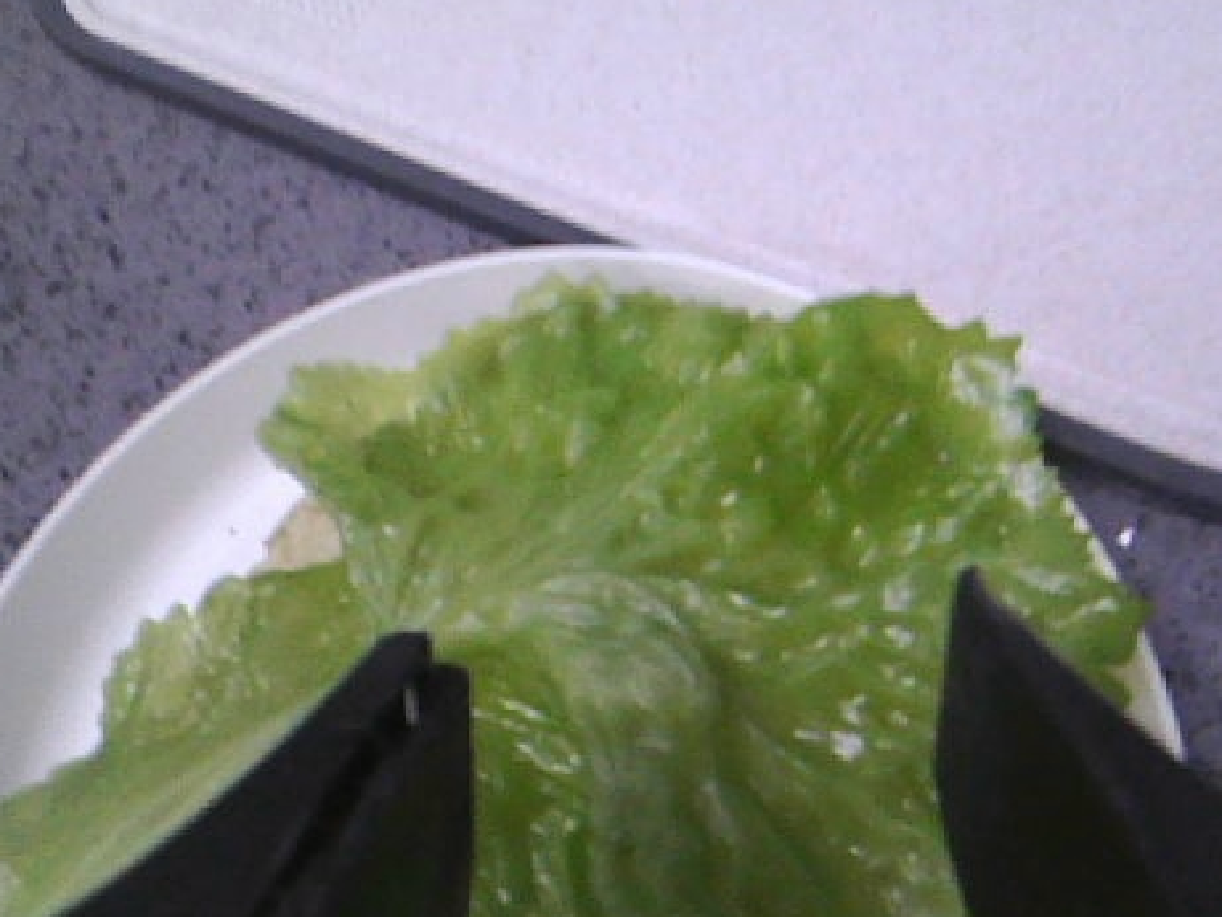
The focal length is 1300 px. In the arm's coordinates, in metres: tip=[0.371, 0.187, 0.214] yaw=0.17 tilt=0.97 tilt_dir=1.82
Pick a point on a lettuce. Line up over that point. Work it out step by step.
Lettuce: pixel (679, 632)
Where the gripper would land: (753, 864)
Gap right in the image ~ -0.009 m
Gap up in the image ~ 0.027 m
Image right, in the arm's axes = (cos(yaw), sin(yaw)) = (cos(0.17), sin(0.17)) = (0.986, 0.169)
Image up, in the arm's axes = (-sin(yaw), cos(yaw)) = (-0.169, 0.986)
Move = gap right * image right + gap up * image up = -0.009 * (0.986, 0.169) + 0.027 * (-0.169, 0.986) = (-0.013, 0.025) m
Target = tip + move = (0.371, 0.187) + (-0.013, 0.025) = (0.358, 0.212) m
Distance to move = sqrt((-0.013)**2 + 0.025**2) = 0.028 m
Lined up before moving (within 0.02 m)? 0.028 >= 0.02, so no
